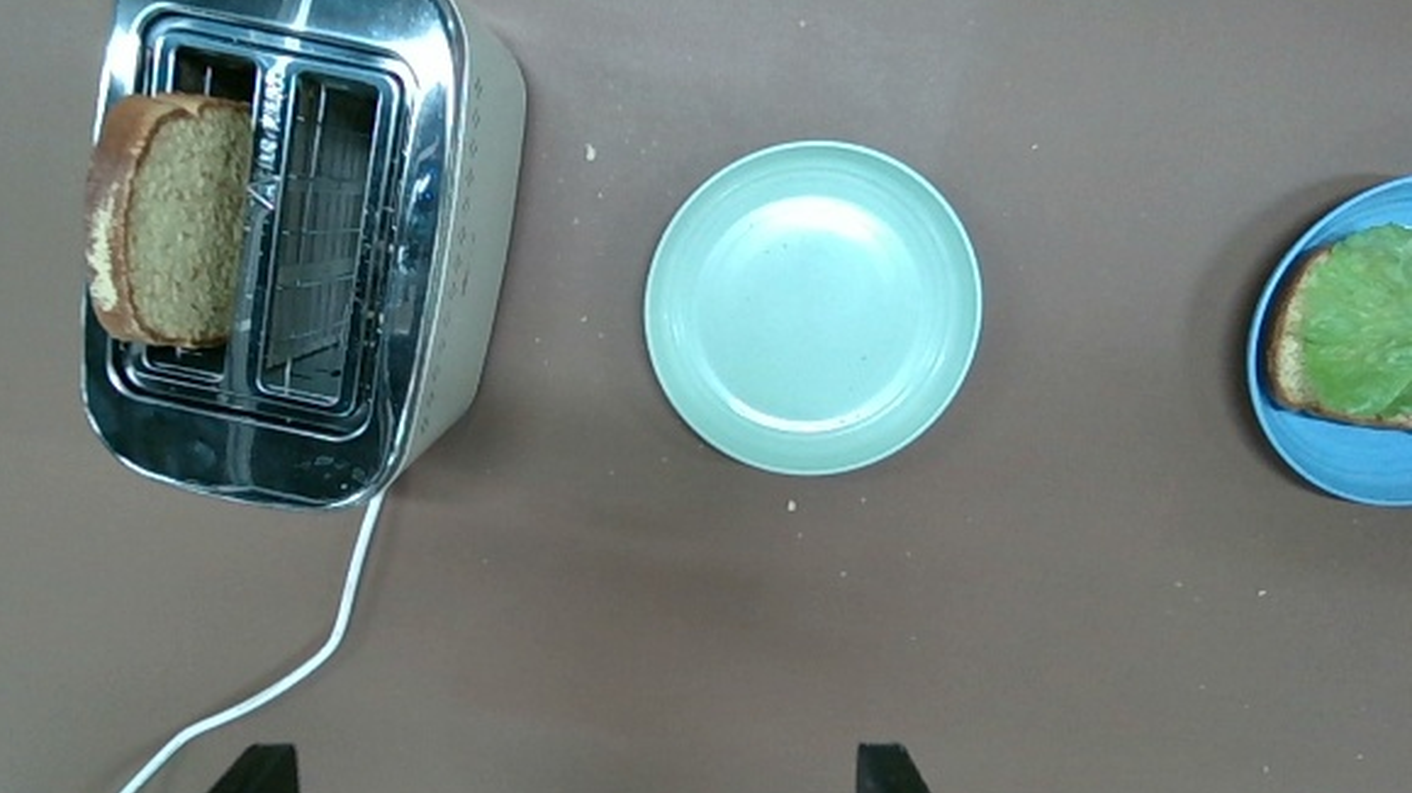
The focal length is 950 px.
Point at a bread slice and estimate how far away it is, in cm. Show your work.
Location: (171, 159)
Edge pixels: (159, 343), (172, 95)
Size in the image = √((172 - 159)² + (343 - 95)²) = 248 px
Actual size ≈ 10.0 cm
Depth = focal length · actual size / size in the image = 950 · 10.0 / 248 = 38.3 cm
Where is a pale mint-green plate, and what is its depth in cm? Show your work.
Location: (814, 305)
Edge pixels: (646, 307), (979, 307)
Size in the image = 979 - 646 = 333 px
Actual size ≈ 19.7 cm
Depth = focal length · actual size / size in the image = 950 · 19.7 / 333 = 56.2 cm
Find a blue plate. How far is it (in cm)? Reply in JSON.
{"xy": [1354, 463], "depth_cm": 57.6}
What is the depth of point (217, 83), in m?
0.412
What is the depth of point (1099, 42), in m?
0.544
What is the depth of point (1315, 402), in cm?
55.8
